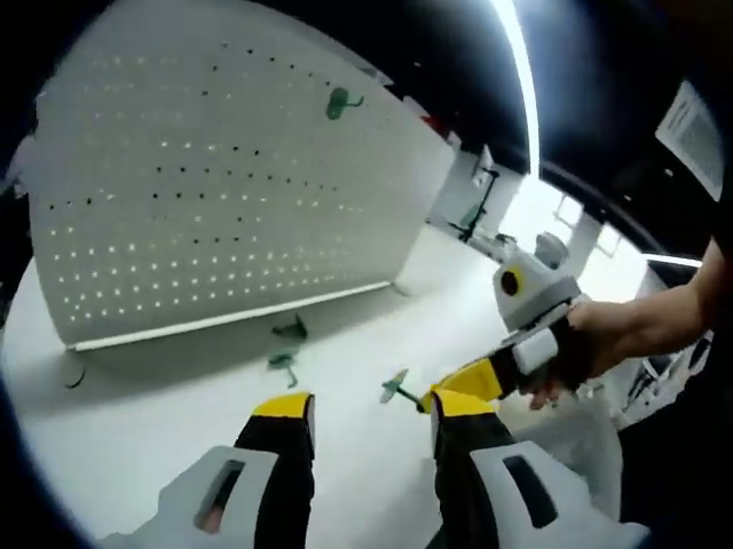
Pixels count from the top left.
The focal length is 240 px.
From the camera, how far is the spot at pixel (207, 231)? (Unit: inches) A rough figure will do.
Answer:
9 inches
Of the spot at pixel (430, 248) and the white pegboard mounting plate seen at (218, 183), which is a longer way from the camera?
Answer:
the spot at pixel (430, 248)
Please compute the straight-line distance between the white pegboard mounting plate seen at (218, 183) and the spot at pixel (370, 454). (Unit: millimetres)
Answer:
329 millimetres
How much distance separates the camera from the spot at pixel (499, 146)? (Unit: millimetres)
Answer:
3916 millimetres
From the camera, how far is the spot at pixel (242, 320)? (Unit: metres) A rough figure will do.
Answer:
0.32 metres
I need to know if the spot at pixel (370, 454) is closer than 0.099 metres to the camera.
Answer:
no
